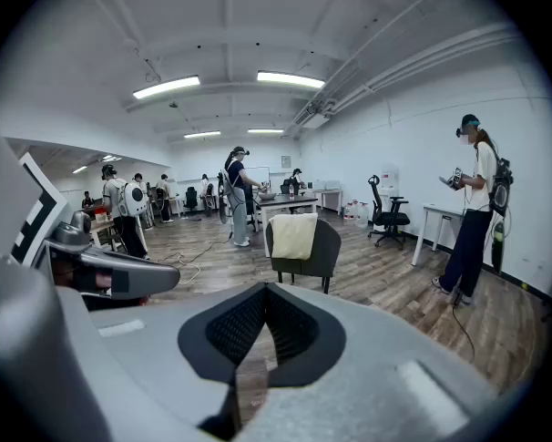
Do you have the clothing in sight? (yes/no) yes
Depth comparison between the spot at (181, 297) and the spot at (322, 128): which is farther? Probably the spot at (322, 128).
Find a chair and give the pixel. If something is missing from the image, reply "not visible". (325, 247)
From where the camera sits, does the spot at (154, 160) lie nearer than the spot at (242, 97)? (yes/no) no
